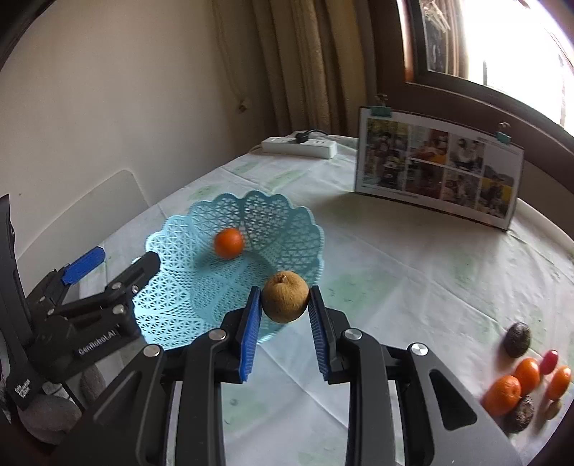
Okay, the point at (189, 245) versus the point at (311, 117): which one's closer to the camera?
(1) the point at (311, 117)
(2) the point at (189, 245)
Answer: 2
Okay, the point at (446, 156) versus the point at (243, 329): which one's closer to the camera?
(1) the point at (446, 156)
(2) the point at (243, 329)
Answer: 2
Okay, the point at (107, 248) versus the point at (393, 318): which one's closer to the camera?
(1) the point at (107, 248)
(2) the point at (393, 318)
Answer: 2
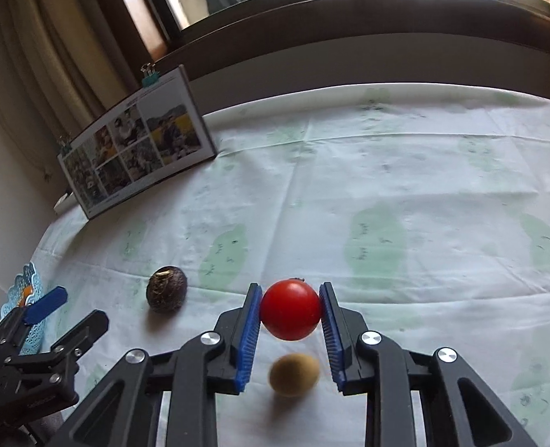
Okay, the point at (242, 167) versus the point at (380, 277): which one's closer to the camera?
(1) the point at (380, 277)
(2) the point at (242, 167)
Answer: 1
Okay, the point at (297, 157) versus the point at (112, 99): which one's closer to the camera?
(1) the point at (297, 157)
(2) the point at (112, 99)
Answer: 1
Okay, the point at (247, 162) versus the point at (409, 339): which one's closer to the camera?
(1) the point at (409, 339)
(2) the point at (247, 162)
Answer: 1
